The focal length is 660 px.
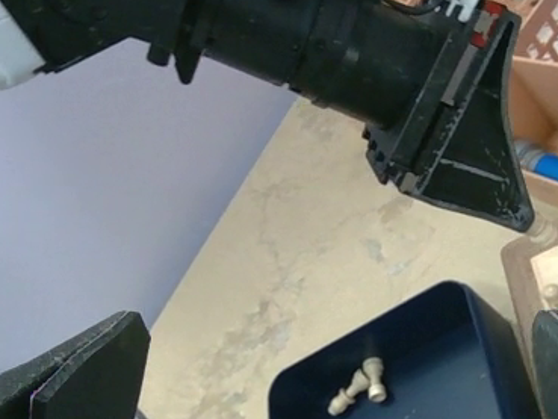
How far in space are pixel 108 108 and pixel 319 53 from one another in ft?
1.709

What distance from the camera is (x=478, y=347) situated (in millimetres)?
454

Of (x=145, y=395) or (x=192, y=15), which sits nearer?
(x=192, y=15)

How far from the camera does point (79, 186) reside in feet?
2.529

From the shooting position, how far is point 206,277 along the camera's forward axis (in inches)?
30.72

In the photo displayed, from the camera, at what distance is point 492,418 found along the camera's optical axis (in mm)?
416

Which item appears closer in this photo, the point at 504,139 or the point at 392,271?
the point at 504,139

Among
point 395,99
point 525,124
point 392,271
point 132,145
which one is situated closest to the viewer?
point 395,99

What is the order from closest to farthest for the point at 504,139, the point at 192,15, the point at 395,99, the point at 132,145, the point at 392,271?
the point at 192,15 < the point at 395,99 < the point at 504,139 < the point at 392,271 < the point at 132,145

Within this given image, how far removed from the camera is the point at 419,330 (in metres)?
0.475

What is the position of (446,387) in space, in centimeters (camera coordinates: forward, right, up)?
(45.5, 12.0, -12.8)

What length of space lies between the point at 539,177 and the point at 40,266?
55.4 centimetres

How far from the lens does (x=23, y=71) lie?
0.286 metres

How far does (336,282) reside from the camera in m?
0.609

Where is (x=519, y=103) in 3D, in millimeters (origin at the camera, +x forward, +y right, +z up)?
(492, 184, 81)

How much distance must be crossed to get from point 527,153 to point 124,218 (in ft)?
1.603

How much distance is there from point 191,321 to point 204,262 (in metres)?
0.081

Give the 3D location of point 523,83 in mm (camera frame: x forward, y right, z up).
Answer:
(482, 183, 94)

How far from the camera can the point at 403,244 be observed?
0.573 meters

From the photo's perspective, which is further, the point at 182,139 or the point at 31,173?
the point at 182,139

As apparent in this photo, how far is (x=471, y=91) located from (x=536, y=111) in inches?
8.74

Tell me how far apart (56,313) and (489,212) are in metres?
0.576

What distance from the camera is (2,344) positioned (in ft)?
2.467
